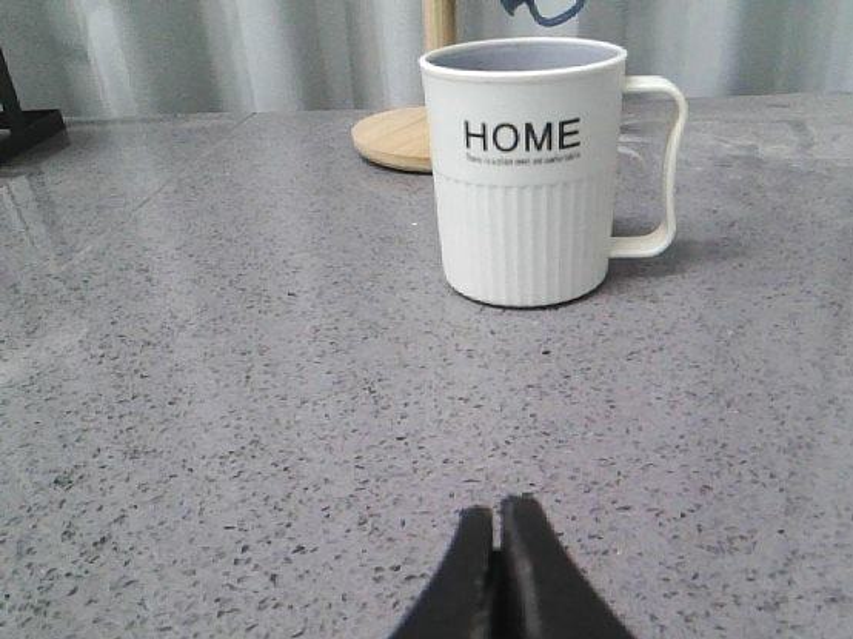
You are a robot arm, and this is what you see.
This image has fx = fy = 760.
The gap between the jaw tips and the cup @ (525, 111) is about 20.6 cm.
